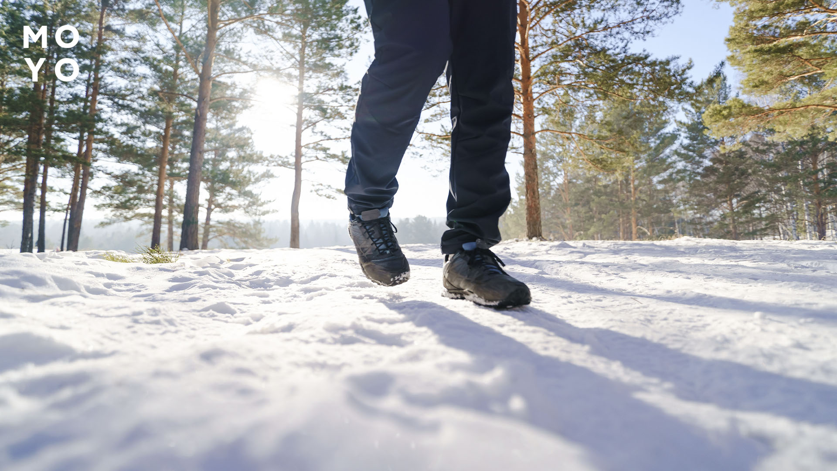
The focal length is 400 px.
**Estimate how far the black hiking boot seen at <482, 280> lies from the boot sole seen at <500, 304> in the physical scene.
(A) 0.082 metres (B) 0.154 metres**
(A) 0.082 metres

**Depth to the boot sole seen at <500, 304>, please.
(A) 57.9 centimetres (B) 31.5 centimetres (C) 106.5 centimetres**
(C) 106.5 centimetres

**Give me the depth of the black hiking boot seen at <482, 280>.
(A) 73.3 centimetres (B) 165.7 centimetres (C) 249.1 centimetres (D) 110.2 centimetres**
(D) 110.2 centimetres

